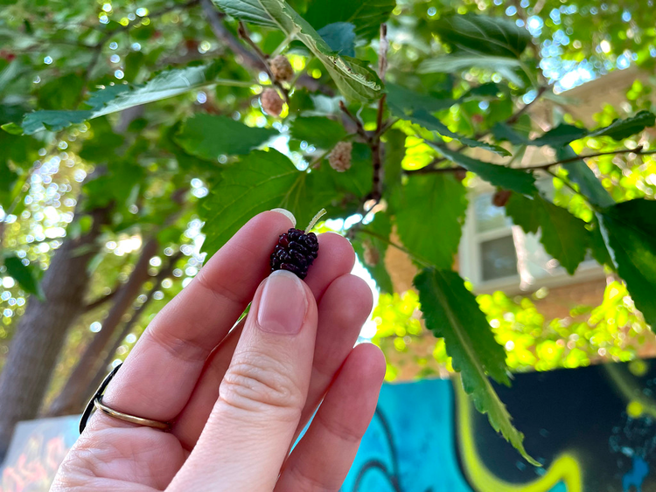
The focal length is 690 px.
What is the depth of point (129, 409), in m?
0.171
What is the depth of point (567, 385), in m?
0.244
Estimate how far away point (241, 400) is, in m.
0.143
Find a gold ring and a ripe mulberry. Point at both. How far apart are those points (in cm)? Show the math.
Gold ring: at (129, 417), depth ≈ 16.9 cm
Ripe mulberry: at (296, 250), depth ≈ 16.0 cm
Difference in the image plane ≈ 5.8 cm
Depth difference = 16.9 - 16.0 = 0.9 cm
Total distance = √(difference in the image plane² + depth difference²) = √(5.8² + 0.9²) = 5.9 cm
